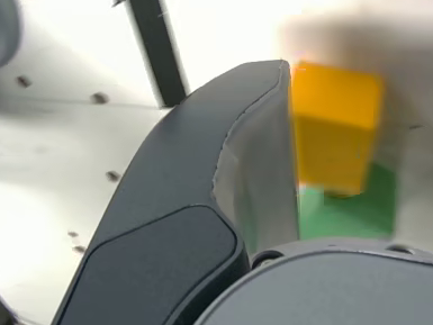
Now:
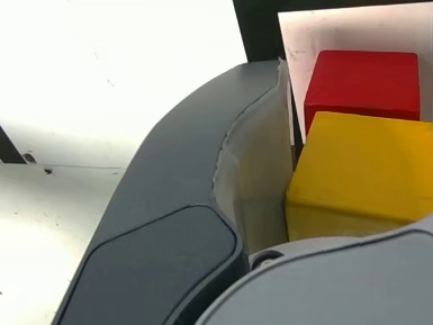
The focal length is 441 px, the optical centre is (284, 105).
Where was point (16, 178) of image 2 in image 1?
hidden
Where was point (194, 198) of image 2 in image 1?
on the gripper
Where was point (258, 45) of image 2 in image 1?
out of view
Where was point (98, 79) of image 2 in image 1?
[348, 4]
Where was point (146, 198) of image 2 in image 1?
on the gripper
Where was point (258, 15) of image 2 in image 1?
out of view
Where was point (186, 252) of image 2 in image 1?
on the gripper
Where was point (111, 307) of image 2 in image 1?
on the gripper
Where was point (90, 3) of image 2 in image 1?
out of view
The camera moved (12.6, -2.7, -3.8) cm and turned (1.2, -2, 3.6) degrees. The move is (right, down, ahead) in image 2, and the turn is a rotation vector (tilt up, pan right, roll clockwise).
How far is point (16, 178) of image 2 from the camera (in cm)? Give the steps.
Match in image 1: hidden, so can't triangulate
Estimated depth ≈ 29.5 cm
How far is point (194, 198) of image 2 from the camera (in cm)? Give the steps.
Match in image 1: it moves with the camera, so can't triangulate
Estimated depth ≈ 7.7 cm
